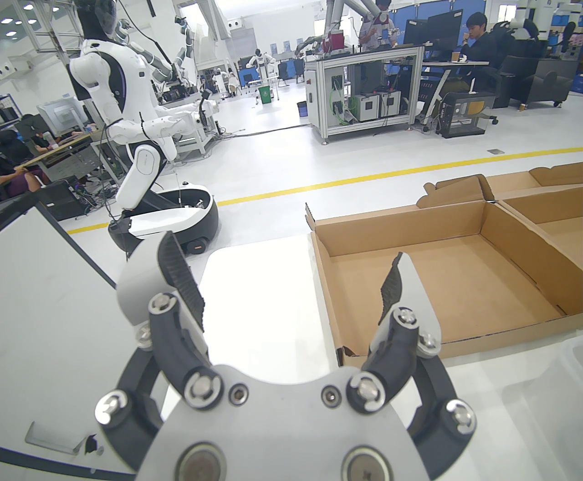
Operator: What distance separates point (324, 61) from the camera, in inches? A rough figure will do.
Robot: 92
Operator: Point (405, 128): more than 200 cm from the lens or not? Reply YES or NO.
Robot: YES
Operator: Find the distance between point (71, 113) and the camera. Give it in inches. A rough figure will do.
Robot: 118
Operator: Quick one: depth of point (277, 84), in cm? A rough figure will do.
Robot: 624
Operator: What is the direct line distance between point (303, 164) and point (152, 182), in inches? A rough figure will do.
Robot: 66
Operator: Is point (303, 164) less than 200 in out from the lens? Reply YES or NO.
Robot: YES
